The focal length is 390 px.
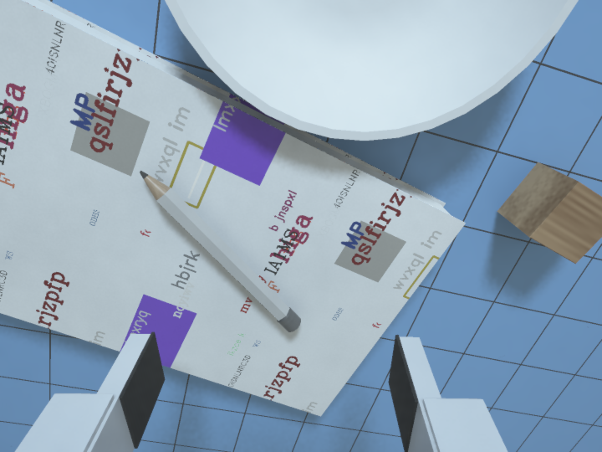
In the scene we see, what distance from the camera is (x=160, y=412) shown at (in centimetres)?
23.3

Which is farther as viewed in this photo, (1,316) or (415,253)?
(1,316)

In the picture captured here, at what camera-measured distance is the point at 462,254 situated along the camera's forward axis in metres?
0.19

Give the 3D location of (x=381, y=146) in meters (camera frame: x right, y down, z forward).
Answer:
(0.035, -0.034, 0.169)

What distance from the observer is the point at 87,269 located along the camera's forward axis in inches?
6.41

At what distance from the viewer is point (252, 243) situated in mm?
161

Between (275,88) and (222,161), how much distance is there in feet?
0.11

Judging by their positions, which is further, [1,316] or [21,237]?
[1,316]

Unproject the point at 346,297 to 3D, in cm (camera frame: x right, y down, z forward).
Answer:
(2.0, 3.2, 17.5)

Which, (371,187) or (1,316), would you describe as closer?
(371,187)

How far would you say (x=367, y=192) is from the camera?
0.15 m

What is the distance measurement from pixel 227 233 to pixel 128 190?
0.04 m

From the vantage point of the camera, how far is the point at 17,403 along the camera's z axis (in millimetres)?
225

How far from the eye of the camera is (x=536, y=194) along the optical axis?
16.7cm

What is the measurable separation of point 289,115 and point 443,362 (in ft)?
0.57

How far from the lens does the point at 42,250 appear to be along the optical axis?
15.8 centimetres

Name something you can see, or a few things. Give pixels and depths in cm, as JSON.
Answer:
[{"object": "block", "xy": [556, 212], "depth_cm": 15.5}, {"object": "book", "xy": [232, 176], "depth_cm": 14.8}, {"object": "pencil", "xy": [221, 252], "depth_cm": 15.3}]

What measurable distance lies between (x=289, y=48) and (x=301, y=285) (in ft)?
0.31
